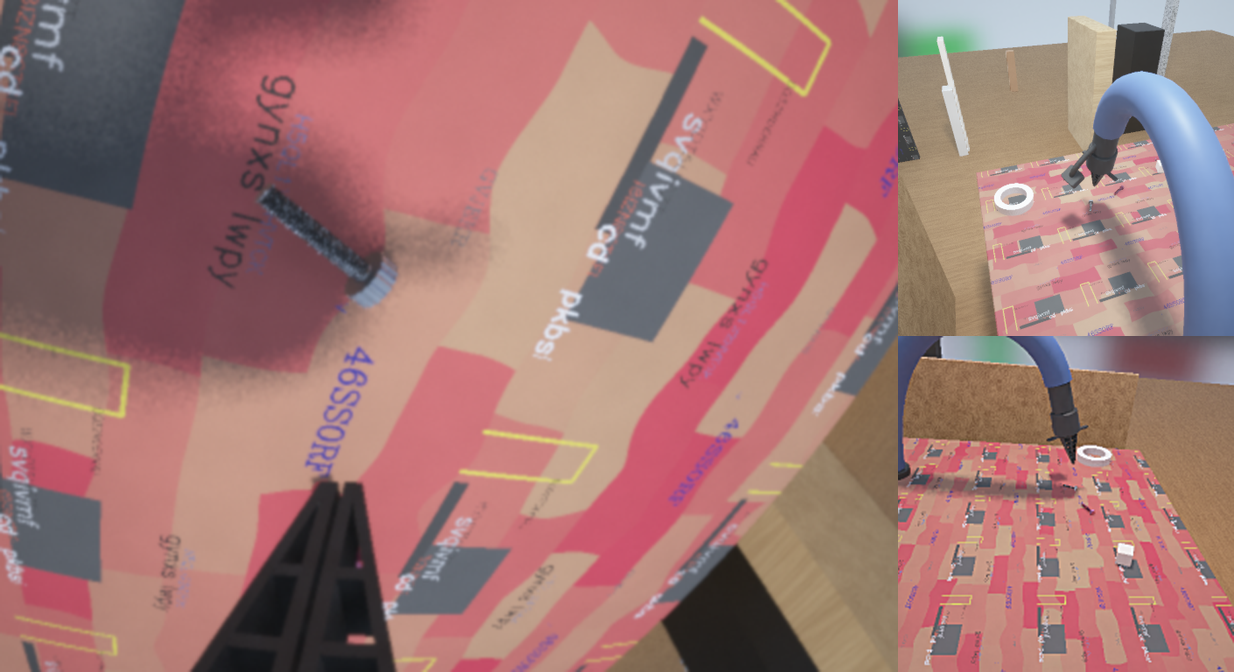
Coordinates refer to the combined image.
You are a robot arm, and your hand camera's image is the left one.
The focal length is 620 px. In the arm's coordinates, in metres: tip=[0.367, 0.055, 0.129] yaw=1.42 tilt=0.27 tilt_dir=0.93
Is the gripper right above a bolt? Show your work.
Bolt: pixel (363, 273)
Where the gripper would land: (313, 256)
Error right in the picture ≈ 0.012 m
Error up in the picture ≈ -0.001 m
Picture right, in the arm's axes = (cos(yaw), sin(yaw)) = (cos(1.42), sin(1.42)) = (0.150, 0.989)
Picture up, in the arm's axes = (-sin(yaw), cos(yaw)) = (-0.989, 0.150)
Move = error right × picture right + error up × picture up = 0.012 × (0.150, 0.989) + (-0.001) × (-0.989, 0.150) = (0.003, 0.012) m
Goal = tip + move = (0.367, 0.055) + (0.003, 0.012) = (0.370, 0.067) m
Distance to move = √(0.003² + 0.012²) = 0.012 m
Lined up (within 0.02 m)? 0.012 < 0.02, so yes
